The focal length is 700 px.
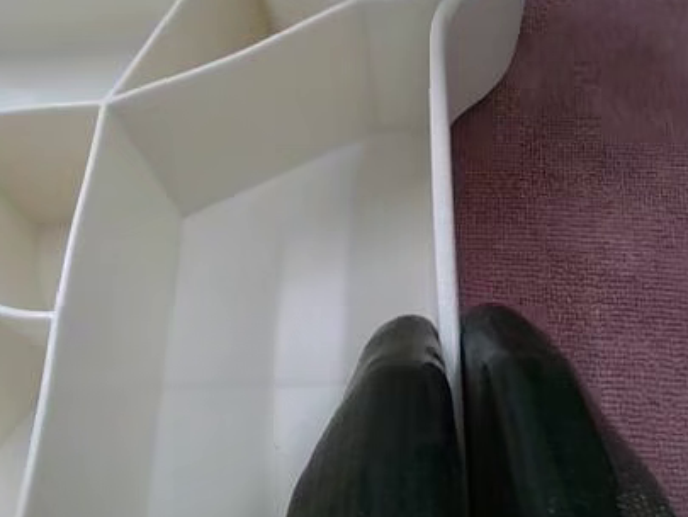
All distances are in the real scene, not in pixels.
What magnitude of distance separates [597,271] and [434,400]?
8.2 centimetres

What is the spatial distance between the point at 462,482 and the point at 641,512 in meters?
0.016

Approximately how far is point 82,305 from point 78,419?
20 millimetres

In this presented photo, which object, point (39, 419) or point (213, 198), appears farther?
point (213, 198)

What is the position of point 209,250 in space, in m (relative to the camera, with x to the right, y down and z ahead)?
(-0.031, -0.002, 0.163)

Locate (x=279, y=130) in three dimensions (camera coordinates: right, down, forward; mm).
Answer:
(-14, -29, 157)

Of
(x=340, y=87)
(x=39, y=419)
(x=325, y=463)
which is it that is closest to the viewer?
(x=325, y=463)

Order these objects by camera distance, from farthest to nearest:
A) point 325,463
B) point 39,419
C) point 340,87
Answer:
point 340,87 → point 39,419 → point 325,463

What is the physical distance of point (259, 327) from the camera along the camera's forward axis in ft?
0.492

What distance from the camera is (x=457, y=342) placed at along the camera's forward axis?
0.085 metres

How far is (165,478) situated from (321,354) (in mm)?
38

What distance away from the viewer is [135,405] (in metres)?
0.136

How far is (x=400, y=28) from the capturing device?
13.9cm

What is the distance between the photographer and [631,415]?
12.4 centimetres

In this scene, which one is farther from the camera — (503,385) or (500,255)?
(500,255)

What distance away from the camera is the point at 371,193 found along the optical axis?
15.6 centimetres

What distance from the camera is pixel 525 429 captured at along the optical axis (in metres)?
0.066

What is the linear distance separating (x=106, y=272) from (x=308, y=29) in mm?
62

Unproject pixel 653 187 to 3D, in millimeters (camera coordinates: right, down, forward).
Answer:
(67, -15, 146)

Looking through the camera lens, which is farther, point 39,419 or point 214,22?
point 214,22

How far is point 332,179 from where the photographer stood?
0.532ft

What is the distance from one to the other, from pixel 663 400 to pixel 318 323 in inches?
2.71

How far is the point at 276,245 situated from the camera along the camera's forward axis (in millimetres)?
160
